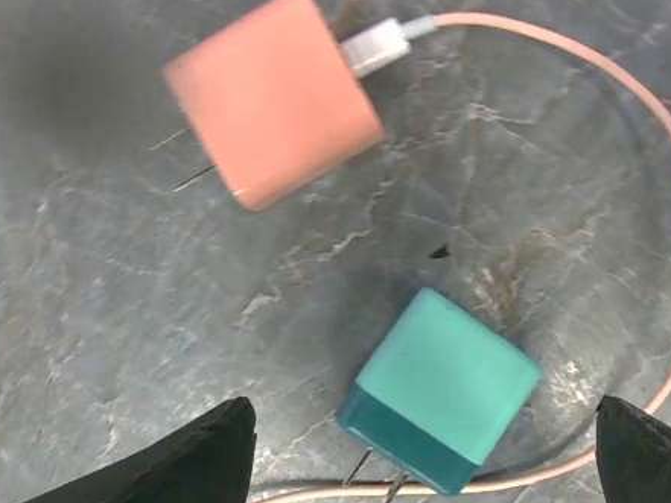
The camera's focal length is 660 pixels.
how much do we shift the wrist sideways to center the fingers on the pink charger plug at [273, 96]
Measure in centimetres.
3.8 centimetres to the left
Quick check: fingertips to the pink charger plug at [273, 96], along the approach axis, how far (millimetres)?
68 millimetres
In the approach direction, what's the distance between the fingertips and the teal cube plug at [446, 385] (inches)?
0.7 inches
